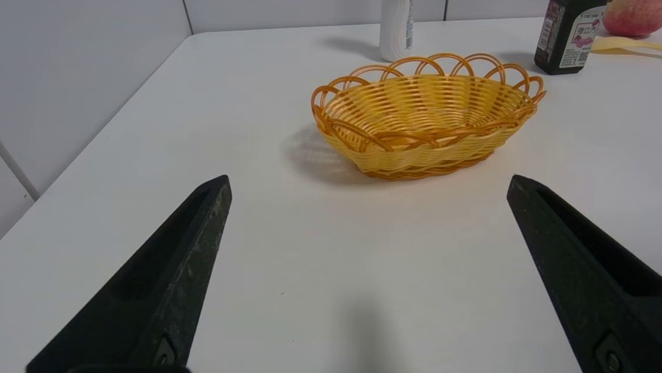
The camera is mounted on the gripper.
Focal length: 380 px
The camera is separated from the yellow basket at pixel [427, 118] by 33 cm.
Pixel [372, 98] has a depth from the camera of 32 cm.
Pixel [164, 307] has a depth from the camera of 8 cm.
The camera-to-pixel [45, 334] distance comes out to 21 cm.
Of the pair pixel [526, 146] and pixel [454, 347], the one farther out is pixel [526, 146].
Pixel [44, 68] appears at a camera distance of 33 cm.
